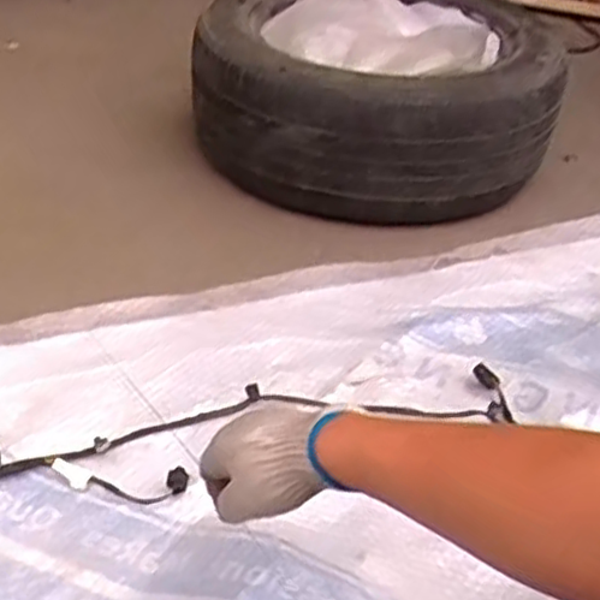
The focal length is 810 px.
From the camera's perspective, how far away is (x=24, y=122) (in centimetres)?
142.0

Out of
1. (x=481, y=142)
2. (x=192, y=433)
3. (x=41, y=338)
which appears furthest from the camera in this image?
(x=481, y=142)

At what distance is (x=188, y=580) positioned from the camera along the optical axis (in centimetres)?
71.8

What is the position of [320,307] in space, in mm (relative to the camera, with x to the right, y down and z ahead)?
(27, 10, 1076)

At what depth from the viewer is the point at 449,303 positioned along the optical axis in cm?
111.6

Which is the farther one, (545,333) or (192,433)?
(545,333)

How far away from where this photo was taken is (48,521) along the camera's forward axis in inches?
30.75

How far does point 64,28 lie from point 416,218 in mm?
982

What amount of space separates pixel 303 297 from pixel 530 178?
484 mm

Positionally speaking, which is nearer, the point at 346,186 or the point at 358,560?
the point at 358,560

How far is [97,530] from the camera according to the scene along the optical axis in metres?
0.775

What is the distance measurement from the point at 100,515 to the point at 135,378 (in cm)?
20.5

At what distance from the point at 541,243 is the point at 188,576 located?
75.4cm

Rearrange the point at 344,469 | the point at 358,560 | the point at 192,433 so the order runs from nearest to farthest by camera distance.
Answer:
1. the point at 344,469
2. the point at 358,560
3. the point at 192,433

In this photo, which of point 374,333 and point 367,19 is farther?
point 367,19

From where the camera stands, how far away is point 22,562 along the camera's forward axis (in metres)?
0.738

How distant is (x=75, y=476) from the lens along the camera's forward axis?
2.686 ft

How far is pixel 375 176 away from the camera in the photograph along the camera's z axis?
121.1 centimetres

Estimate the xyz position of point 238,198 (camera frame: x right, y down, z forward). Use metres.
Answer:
(-0.100, -0.163, 1.322)

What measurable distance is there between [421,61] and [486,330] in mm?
450

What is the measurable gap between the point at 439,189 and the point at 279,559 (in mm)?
681

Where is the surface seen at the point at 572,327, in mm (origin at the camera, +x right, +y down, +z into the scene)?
(363, 37, 1102)

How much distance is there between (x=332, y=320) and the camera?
3.454ft
